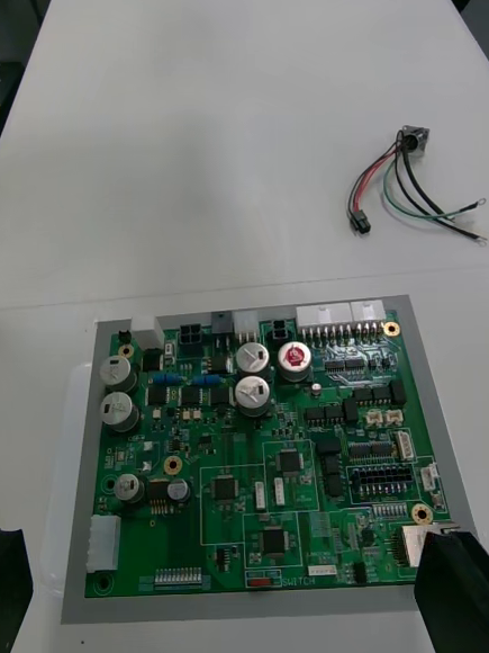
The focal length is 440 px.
So which is further, the board at (264,453) or pixel (355,90)? Answer: Pixel (355,90), I'd say.
What's the camera depth reading for pixel (115,199)? Answer: Pixel (115,199) sits about 54.2 cm away.
Any idea how far pixel (199,172) is from the board at (264,453)? Answer: I get 42.3 cm.
For this image, is the camera closer to pixel (199,172) or not, when compared with pixel (188,85)? (Y/N) Answer: Y
Is distance camera to pixel (367,448) smaller than 52 cm? (Y/N) Answer: Y
Depth estimate for pixel (337,316), please. Answer: Approximately 25.3 cm.
For this image, determine the depth of pixel (286,471). Answer: Estimated at 22.2 cm.
Measure how far pixel (337,316) and pixel (286,471) are from each other. Answer: approx 9.0 cm
